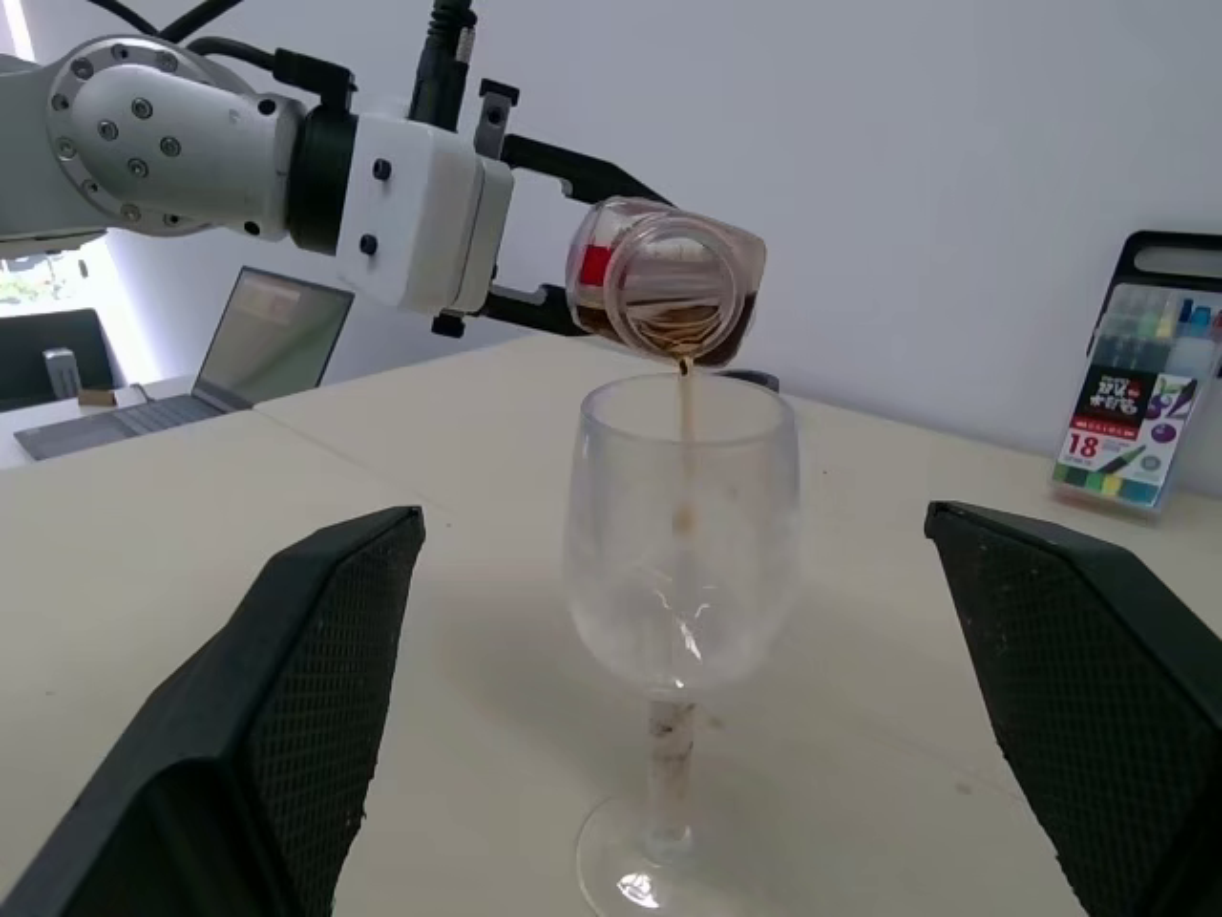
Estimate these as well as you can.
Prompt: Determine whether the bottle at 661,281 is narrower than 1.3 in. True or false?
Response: false

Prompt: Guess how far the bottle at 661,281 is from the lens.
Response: Roughly 20.6 cm.

